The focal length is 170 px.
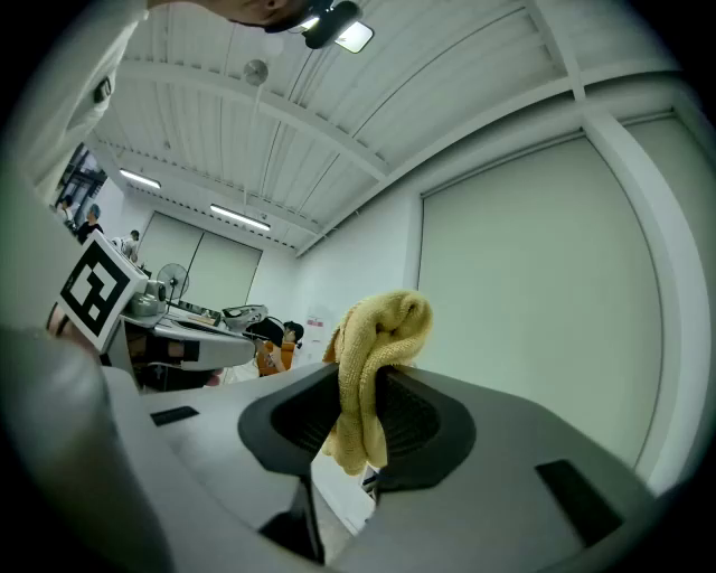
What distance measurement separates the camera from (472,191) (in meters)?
1.130

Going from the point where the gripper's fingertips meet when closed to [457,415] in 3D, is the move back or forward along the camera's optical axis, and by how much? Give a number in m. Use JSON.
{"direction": "back", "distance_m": 0.058}

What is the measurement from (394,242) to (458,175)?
2.874ft

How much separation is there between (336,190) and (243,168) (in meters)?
1.526

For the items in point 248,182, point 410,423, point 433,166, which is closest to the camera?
point 410,423

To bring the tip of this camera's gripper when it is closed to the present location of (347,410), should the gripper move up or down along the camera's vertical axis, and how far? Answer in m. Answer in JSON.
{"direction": "down", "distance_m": 0.029}

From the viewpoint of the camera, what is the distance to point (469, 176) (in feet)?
3.851

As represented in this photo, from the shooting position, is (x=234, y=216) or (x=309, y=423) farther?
(x=234, y=216)

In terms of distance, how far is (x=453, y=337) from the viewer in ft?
3.185

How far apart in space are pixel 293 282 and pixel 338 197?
2936 mm

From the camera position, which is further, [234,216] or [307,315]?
[234,216]

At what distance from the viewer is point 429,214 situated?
148.0 centimetres

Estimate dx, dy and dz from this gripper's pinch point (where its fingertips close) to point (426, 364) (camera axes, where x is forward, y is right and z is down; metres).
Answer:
(0.947, 0.478, 0.504)

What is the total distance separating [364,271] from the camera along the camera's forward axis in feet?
5.905

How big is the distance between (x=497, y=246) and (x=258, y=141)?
2.712 m

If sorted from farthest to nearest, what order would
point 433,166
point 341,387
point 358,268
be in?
point 358,268, point 433,166, point 341,387

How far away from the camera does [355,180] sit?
2.032 m

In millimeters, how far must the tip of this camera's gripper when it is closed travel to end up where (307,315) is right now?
2027

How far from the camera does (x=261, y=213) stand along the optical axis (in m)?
3.045

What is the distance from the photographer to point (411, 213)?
1467 mm

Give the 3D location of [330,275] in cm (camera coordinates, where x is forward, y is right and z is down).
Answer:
(252.9, -41.9, -11.4)

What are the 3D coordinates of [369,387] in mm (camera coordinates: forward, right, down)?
(92, 7, 63)

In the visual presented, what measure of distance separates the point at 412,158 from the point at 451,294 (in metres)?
1.308

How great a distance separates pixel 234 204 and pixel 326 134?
2.700m

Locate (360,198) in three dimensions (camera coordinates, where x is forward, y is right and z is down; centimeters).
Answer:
(207.0, 3.2, -110.7)

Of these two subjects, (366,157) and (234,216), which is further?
(234,216)

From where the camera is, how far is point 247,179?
221.3 cm
